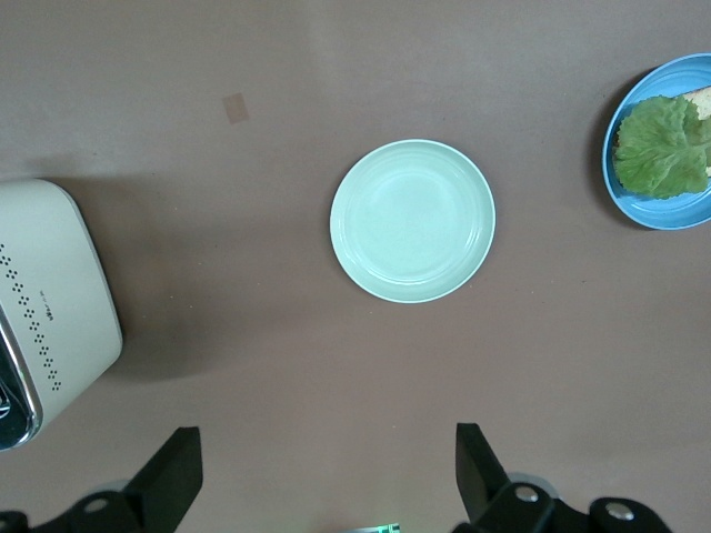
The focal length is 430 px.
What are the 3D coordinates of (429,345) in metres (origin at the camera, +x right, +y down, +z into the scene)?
(0.096, 0.102, 0.589)

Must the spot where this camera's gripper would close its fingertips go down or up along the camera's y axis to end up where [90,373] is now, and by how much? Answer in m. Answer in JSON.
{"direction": "down", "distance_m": 0.055}

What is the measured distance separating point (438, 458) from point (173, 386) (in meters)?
0.40

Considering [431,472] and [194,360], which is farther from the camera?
[431,472]

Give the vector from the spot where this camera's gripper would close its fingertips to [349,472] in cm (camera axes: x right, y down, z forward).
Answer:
(-0.4, 24.2, 48.3)

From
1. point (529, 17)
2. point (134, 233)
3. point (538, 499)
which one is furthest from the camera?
point (134, 233)

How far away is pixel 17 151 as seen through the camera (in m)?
0.50

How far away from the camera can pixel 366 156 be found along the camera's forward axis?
0.50m

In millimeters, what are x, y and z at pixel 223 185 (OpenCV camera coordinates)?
(-164, -103, 520)

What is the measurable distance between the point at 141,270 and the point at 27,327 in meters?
0.16

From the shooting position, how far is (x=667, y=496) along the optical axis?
676 millimetres

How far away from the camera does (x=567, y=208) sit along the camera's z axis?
54.0cm

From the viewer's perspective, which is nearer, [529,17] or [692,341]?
[529,17]

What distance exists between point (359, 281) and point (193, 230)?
0.708ft

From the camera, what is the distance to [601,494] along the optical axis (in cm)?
67.1

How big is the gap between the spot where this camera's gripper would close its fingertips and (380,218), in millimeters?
388

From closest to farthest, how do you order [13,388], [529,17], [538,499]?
[538,499] < [13,388] < [529,17]

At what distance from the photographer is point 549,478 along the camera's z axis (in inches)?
25.97

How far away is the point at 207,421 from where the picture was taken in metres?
0.61

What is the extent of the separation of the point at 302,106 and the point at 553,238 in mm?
353

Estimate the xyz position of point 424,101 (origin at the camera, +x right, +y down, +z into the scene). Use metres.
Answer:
(0.077, -0.197, 0.499)

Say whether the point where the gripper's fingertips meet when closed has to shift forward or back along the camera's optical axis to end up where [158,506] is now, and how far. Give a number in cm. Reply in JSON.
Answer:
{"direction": "back", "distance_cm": 4.6}

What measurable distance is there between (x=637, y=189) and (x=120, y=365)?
0.70 m

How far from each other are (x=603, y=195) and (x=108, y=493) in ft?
1.93

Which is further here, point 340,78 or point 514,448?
point 514,448

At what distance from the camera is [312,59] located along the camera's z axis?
483mm

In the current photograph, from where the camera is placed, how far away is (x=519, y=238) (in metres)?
0.55
